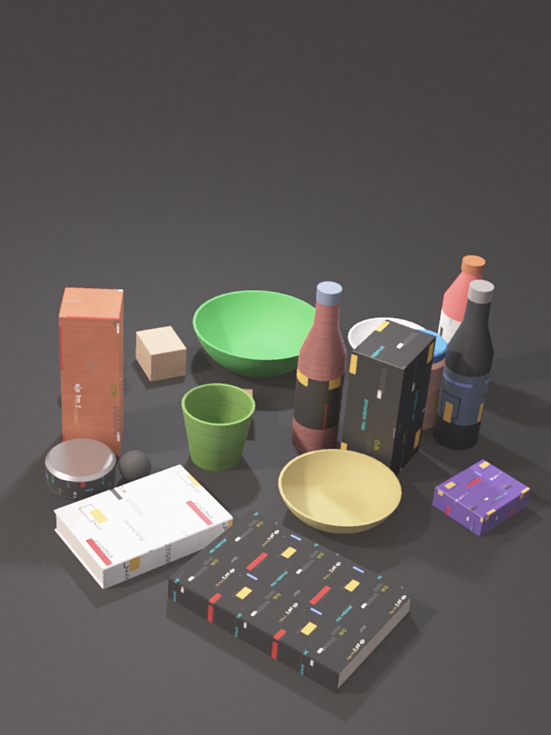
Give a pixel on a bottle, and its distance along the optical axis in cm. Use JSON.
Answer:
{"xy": [466, 373], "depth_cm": 158.7}

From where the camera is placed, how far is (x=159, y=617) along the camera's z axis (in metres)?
1.357

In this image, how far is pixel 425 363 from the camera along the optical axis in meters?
1.547

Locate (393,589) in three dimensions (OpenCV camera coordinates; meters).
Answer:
(0.129, 0.244, 1.375)

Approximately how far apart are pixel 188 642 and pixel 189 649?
0.034 ft

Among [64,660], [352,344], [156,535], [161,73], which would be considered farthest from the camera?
[161,73]

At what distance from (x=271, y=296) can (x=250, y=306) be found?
0.035m

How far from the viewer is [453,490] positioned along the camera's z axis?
1.531m

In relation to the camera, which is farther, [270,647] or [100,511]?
[100,511]

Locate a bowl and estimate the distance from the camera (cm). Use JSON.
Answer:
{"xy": [339, 490], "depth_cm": 155.6}

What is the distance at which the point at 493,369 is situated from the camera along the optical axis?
1.825 meters

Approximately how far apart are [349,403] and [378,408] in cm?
4.1

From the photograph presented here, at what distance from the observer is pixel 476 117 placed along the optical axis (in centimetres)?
266.6

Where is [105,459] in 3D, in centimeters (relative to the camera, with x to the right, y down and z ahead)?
(-20.7, 11.2, 152.7)

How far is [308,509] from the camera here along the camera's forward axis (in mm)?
1522

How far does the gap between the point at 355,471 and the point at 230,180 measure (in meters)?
0.907

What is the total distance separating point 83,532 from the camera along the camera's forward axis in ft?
4.659

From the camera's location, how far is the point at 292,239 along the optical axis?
2.132 metres

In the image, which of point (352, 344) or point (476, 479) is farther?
point (352, 344)
